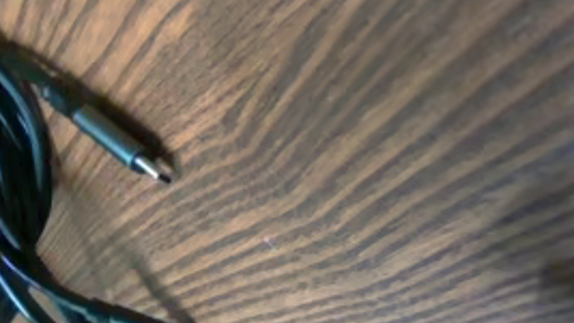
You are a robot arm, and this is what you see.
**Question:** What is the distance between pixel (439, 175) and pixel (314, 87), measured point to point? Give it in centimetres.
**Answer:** 2.4

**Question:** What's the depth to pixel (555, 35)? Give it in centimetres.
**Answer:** 9.2

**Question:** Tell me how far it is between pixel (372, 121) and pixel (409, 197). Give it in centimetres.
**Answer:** 1.4

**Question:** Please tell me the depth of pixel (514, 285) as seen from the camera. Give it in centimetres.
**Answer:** 11.7

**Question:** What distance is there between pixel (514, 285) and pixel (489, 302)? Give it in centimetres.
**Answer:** 0.7

